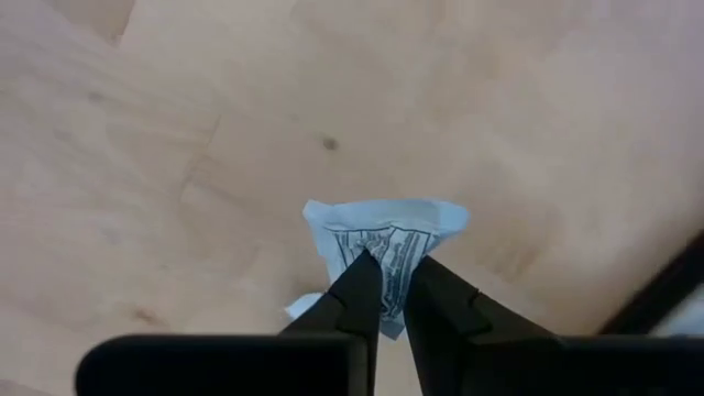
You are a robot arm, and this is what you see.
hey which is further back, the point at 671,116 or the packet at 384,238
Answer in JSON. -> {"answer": "point at 671,116"}
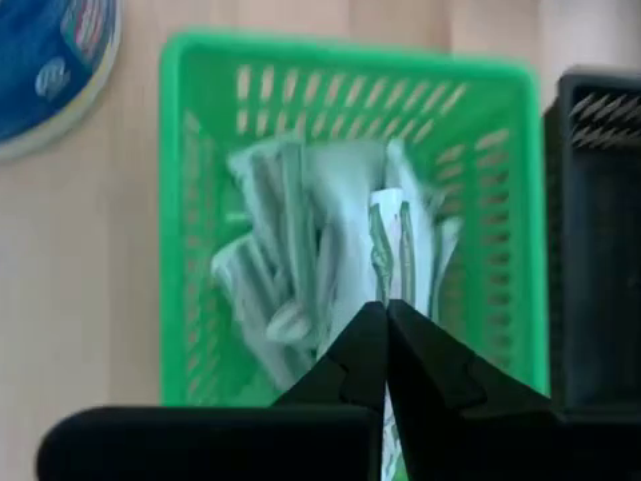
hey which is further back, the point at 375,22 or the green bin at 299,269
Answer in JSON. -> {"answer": "point at 375,22"}
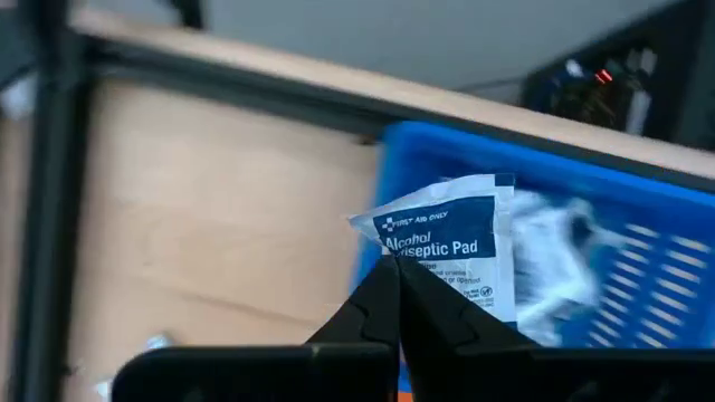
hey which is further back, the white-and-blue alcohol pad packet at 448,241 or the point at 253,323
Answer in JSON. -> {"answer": "point at 253,323"}
